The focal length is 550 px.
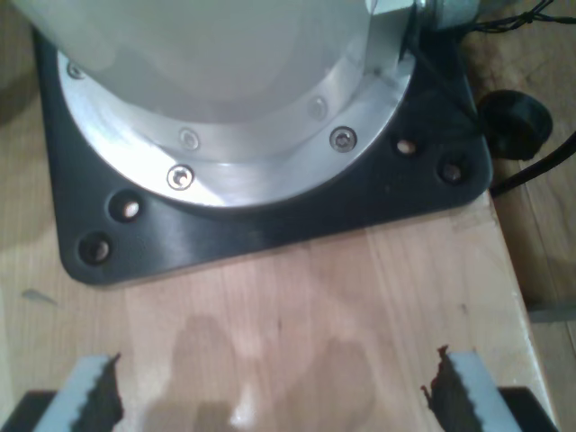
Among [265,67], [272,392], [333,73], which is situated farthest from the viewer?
[272,392]

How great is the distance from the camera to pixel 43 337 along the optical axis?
187mm

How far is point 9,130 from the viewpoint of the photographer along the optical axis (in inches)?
8.06

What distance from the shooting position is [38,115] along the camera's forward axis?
0.205 meters

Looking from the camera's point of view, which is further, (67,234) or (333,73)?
(67,234)

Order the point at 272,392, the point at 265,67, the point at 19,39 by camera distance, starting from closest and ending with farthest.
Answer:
the point at 265,67
the point at 272,392
the point at 19,39

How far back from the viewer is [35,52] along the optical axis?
0.208 m

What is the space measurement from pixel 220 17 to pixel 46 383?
13.9cm

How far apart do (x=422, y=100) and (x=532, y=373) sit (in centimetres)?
9.5

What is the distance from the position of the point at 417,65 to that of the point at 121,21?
11.6 cm

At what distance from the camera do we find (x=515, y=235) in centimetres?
83.6

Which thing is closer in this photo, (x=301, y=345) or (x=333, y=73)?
(x=333, y=73)

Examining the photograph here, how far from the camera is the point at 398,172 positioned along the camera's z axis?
185 millimetres

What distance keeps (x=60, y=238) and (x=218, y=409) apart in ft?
0.257

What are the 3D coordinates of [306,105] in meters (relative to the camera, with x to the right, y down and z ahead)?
(0.005, -0.034, 0.164)

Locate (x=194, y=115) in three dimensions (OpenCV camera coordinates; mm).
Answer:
(-25, -28, 148)

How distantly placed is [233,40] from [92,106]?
89mm

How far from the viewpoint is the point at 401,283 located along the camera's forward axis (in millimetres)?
182

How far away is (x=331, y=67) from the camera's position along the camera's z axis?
0.153 metres

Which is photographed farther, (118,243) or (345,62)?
(118,243)

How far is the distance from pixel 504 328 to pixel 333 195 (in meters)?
0.069

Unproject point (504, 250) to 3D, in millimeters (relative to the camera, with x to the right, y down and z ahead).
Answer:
(71, 10, 183)

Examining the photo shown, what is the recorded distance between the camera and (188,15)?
103mm
